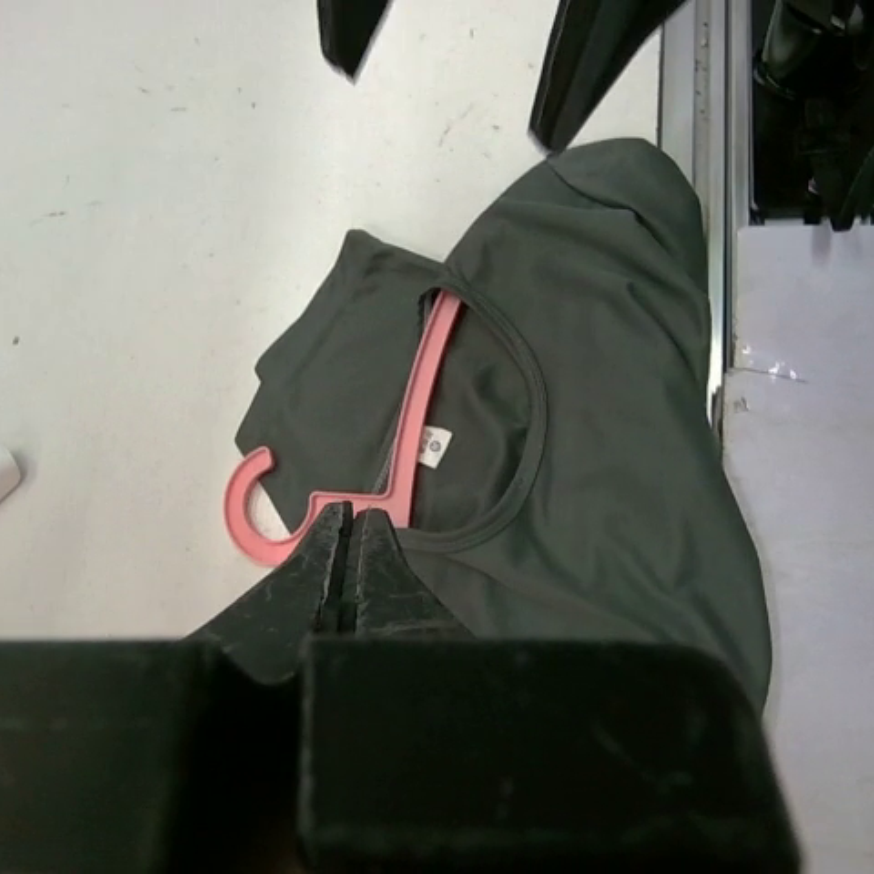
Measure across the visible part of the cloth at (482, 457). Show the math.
True size ~ 27.4 cm
Endpoints: (268, 493), (706, 420)
Size in the image = sqrt((706 - 268)**2 + (493 - 420)**2) = 444 px
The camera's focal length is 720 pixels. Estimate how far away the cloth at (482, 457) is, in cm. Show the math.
Distance = focal length * true size / size in the image = 720 * 27.4 / 444 = 44.4 cm
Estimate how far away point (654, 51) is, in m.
0.474
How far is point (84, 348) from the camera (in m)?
0.554
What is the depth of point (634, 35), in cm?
15.4
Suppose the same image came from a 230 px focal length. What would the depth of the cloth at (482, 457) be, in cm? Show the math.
Distance = focal length * true size / size in the image = 230 * 27.4 / 444 = 14.2 cm
